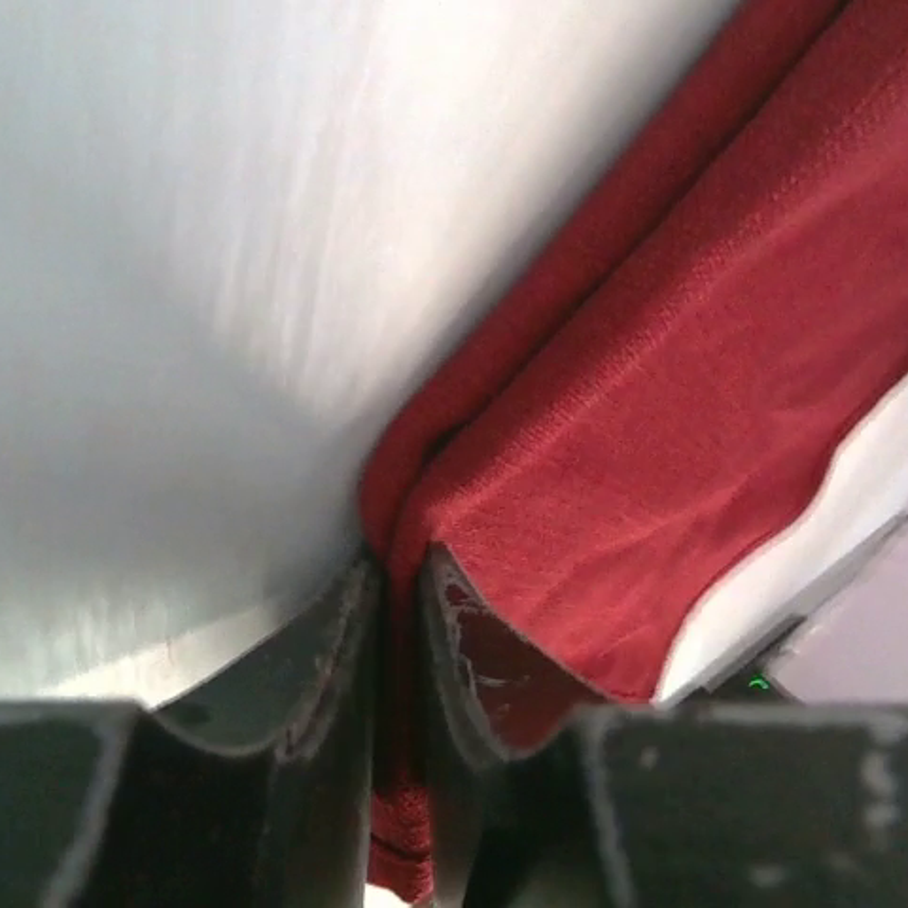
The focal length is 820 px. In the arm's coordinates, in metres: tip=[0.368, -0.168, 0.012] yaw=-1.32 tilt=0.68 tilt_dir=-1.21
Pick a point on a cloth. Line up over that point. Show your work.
Cloth: pixel (706, 411)
Where the gripper would land: (387, 554)
Error right in the image ≈ 0.096 m
Error up in the image ≈ -0.017 m (measured in the arm's xy plane; from this camera angle, the point appears above the landing spot)
Image right, in the arm's axes = (cos(yaw), sin(yaw)) = (cos(-1.32), sin(-1.32)) = (0.248, -0.969)
Image up, in the arm's axes = (-sin(yaw), cos(yaw)) = (0.969, 0.248)
Move = error right × image right + error up × image up = 0.096 × (0.248, -0.969) + (-0.017) × (0.969, 0.248) = (0.007, -0.097) m
Target = tip + move = (0.368, -0.168) + (0.007, -0.097) = (0.375, -0.265) m
Length of the move = √(0.007² + (-0.097)²) = 0.097 m
Lined up already (within 0.02 m)? 0.097 ≥ 0.02, so no
